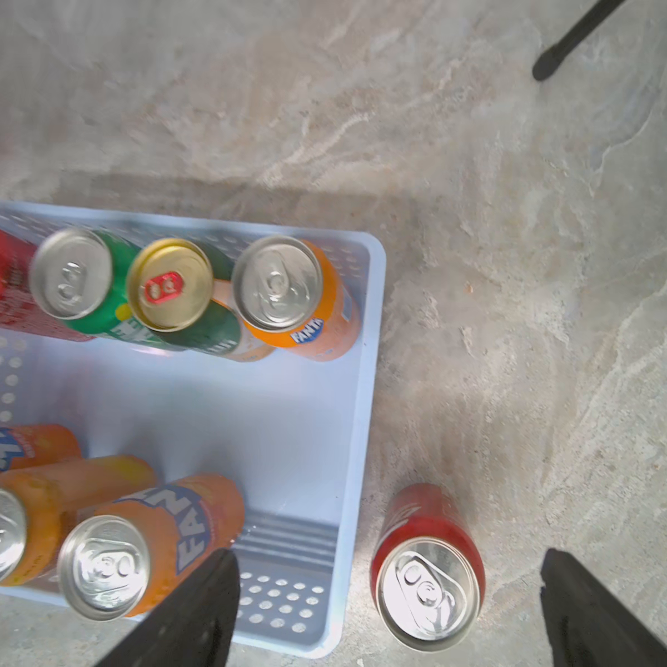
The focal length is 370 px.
Of the bright green can at (80, 262) and the orange can at (133, 552), which do my fingertips lie closer to? Answer: the orange can
Could you work out how far sideways the hand needs to shift to line up with the red can at (429, 580)? Answer: 2.1 centimeters right
How far is the red can at (429, 580) beyond where the jaws currently end, along the gripper axis? Answer: ~6.5 centimeters
